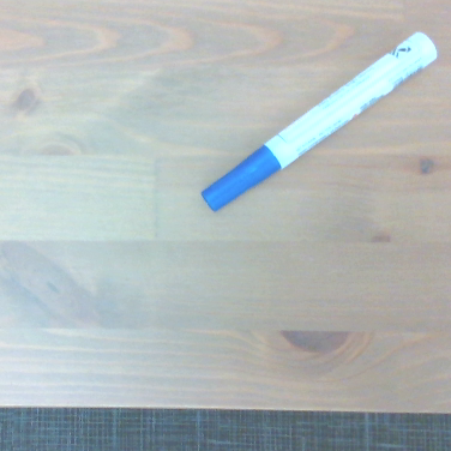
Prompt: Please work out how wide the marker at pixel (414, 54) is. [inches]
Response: 0.6 inches

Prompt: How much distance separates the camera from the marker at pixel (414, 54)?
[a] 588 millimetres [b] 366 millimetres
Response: [b]

